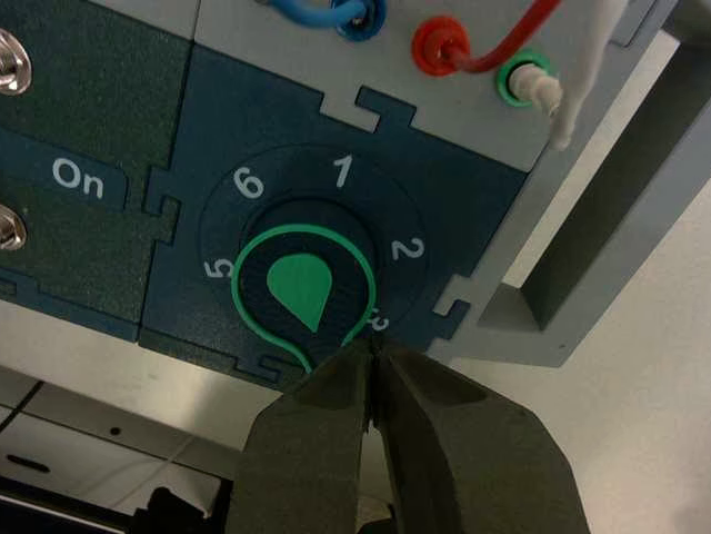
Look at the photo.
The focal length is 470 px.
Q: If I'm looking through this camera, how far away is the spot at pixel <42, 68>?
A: around 12.6 centimeters
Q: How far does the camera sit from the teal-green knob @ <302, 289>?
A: around 13.1 centimeters
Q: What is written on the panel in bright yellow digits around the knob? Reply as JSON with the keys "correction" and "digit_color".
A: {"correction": "The digits around the knob are white, not yellow.", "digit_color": "white"}
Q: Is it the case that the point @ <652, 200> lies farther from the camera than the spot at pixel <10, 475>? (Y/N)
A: N
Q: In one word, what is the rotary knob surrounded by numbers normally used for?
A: Selecting
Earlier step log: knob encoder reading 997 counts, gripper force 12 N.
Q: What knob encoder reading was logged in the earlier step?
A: 997 counts
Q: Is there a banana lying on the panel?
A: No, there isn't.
